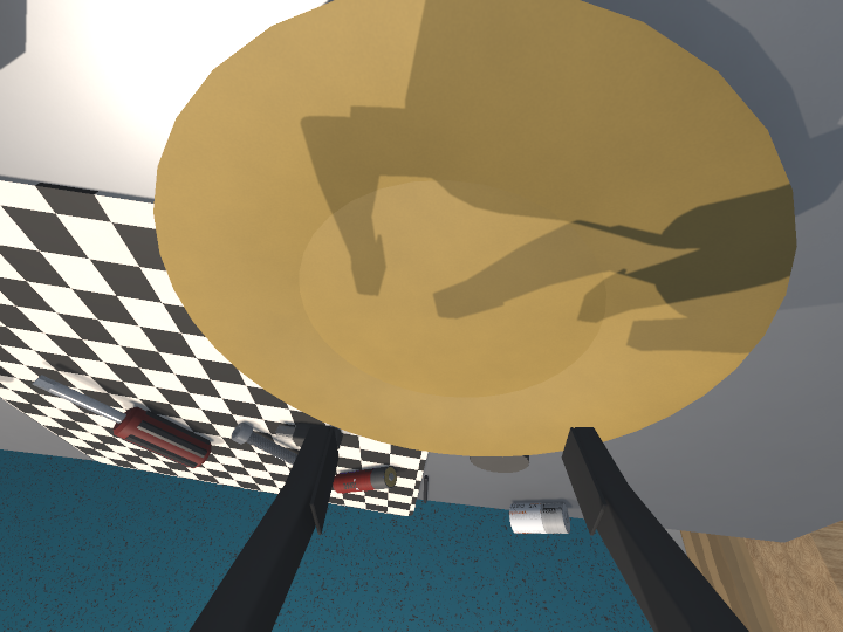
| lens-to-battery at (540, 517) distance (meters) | 0.342 |
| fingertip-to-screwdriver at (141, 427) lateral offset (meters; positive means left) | 0.239 |
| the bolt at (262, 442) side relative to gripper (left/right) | left |
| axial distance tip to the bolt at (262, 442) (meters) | 0.118 |
